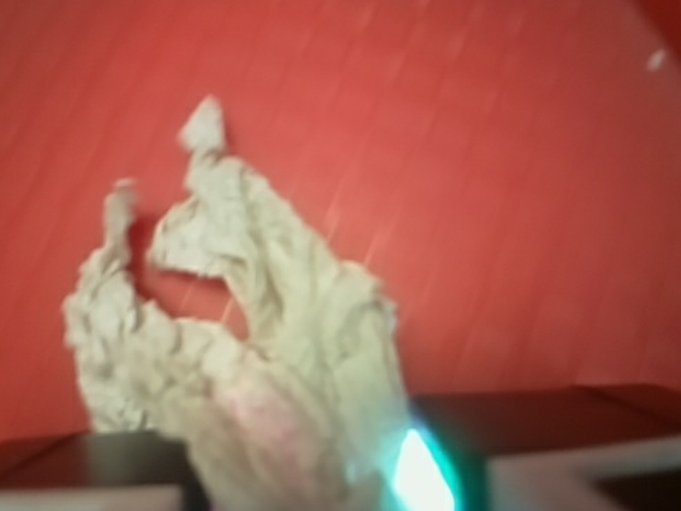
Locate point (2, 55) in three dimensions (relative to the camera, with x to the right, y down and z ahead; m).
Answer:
(-0.063, -0.038, 0.083)

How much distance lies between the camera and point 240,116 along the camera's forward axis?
0.255 feet

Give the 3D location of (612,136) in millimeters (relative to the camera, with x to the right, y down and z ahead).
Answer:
(44, -20, 76)

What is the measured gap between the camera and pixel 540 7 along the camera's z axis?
8.2 centimetres

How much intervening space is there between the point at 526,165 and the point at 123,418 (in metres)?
0.07

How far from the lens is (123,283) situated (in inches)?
2.58

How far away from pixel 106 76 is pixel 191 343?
5.1cm

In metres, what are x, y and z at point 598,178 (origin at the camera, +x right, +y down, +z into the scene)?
(0.041, -0.012, 0.074)

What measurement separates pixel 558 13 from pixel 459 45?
1.9 cm

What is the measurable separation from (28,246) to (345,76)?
59mm

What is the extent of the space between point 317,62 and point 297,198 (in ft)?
0.08

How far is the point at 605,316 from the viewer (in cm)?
6.8

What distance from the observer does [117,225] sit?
6.9 centimetres

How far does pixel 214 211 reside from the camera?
0.07 m

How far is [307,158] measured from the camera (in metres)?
0.08

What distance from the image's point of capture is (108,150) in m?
0.08

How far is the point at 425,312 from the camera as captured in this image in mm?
69

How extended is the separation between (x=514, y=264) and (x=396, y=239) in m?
0.02
